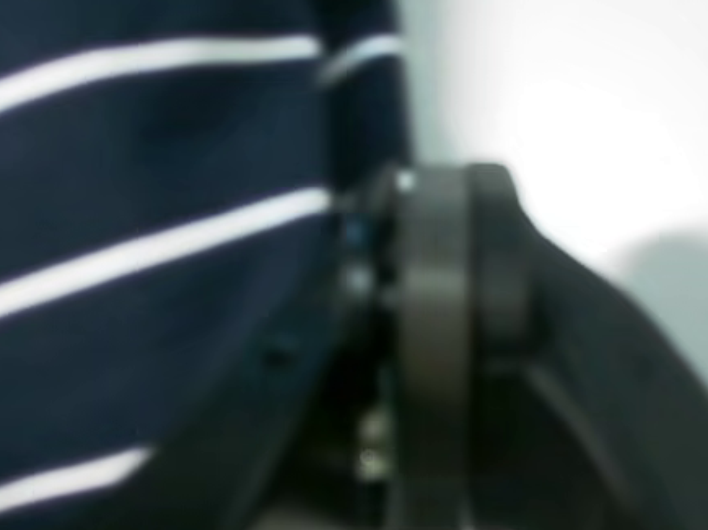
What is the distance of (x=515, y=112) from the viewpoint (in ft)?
0.496

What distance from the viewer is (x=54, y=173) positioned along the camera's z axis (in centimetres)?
16.4

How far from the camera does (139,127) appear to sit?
0.528ft

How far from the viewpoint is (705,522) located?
0.059 meters

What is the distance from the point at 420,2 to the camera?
16.6 cm

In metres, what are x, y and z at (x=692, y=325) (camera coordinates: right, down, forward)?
(0.051, 0.009, 0.129)

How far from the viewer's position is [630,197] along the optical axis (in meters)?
0.137

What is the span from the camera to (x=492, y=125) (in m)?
0.154

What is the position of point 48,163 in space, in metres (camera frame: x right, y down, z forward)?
(-0.053, -0.018, 0.165)

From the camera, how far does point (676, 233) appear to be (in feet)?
0.433

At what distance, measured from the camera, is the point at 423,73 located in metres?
0.163
